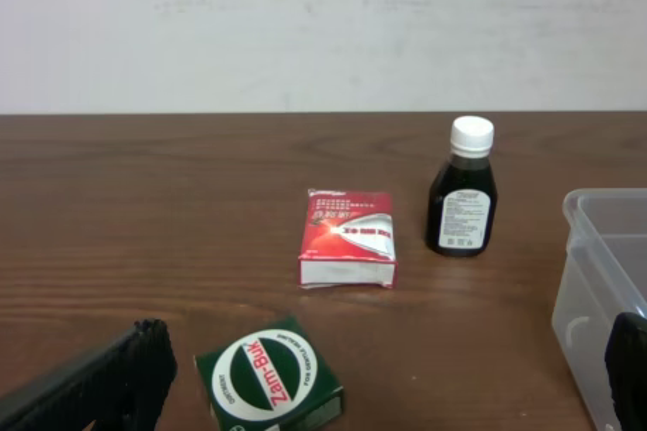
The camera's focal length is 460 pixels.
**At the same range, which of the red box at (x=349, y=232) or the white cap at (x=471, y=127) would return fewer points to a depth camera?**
the white cap

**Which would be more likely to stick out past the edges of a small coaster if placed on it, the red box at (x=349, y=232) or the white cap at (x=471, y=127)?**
the red box

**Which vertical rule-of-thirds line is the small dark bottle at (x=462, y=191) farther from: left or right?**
left

